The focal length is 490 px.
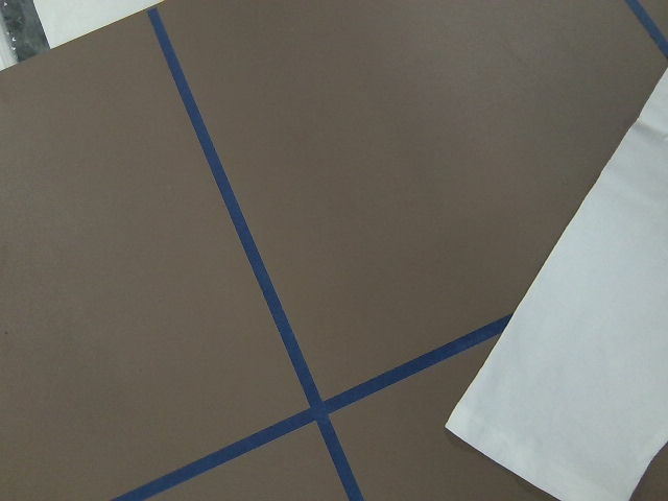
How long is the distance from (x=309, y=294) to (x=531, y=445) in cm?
19.8

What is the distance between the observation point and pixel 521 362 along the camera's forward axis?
0.366 meters

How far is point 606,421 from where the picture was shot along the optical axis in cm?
35.4

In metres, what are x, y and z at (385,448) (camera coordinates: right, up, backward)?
(0.038, -0.143, -0.357)

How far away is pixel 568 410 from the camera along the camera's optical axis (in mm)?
357

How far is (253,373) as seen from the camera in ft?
1.227

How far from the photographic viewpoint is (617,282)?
0.376 meters

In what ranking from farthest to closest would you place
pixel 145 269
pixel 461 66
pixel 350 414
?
pixel 461 66
pixel 145 269
pixel 350 414

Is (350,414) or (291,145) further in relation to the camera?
(291,145)

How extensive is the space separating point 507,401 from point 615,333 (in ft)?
0.321

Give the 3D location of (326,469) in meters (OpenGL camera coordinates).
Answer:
(-0.006, -0.158, -0.356)

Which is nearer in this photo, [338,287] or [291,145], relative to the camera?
[338,287]

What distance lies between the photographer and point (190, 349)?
0.381m

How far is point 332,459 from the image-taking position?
357 mm

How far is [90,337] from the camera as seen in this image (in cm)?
38.6

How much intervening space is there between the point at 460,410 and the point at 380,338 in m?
0.079

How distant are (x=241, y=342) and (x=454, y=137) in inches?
9.62

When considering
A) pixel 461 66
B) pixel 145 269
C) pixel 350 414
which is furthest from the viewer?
pixel 461 66

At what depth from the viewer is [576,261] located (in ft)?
1.251

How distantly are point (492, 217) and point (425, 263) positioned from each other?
0.067 meters

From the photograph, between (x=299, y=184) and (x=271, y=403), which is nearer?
(x=271, y=403)

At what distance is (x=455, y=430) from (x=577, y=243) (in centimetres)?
17.5

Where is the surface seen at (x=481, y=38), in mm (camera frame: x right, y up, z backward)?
(131, 192, -432)
